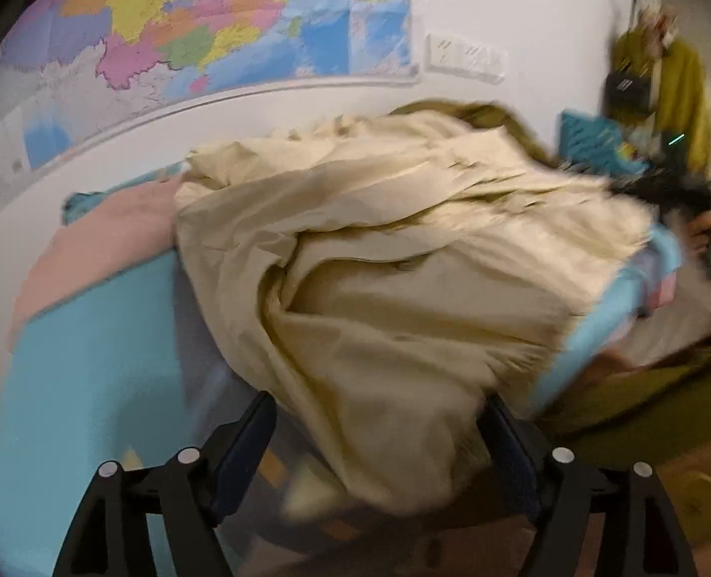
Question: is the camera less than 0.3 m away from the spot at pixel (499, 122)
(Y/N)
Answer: N

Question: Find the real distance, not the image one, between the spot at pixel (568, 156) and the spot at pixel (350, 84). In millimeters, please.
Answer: about 750 mm

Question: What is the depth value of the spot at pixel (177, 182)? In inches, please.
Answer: about 13.5 in

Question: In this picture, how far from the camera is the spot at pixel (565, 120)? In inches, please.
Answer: about 28.3 in

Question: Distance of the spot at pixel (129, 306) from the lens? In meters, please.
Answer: about 0.223 m

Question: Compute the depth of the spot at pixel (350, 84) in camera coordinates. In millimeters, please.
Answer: about 502 mm

